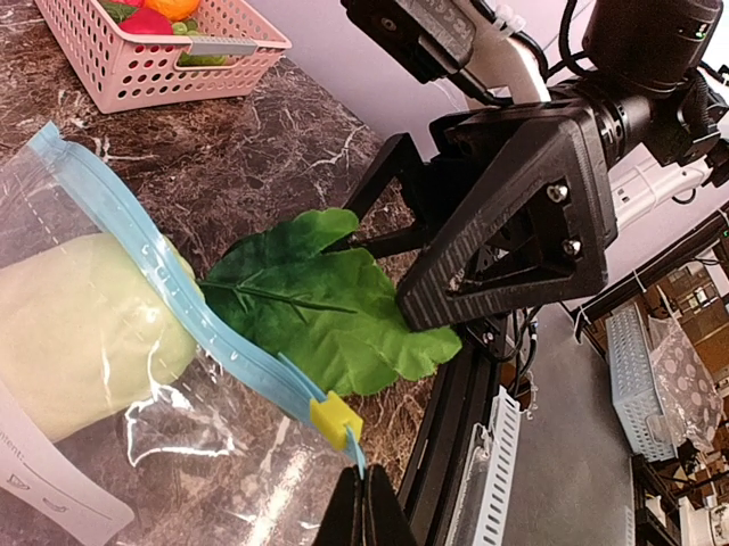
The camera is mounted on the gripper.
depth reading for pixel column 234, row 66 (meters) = 0.336
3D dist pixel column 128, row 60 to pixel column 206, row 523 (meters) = 0.319
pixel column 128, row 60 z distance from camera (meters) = 0.235
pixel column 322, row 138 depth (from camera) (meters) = 0.462
